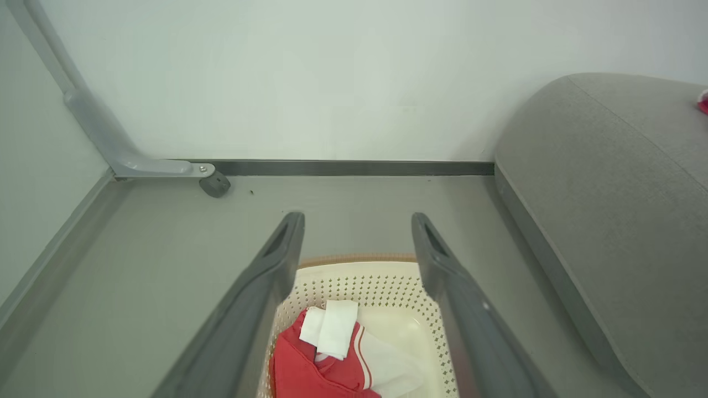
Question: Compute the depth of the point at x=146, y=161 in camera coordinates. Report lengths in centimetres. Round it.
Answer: 55 centimetres

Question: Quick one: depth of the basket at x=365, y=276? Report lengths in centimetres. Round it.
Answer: 42 centimetres

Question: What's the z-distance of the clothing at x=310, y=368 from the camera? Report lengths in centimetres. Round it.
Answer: 36 centimetres

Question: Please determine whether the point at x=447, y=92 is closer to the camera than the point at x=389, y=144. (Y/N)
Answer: Y

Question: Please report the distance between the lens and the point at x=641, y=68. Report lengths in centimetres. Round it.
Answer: 55 centimetres

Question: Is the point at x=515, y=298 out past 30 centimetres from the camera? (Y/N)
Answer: Y

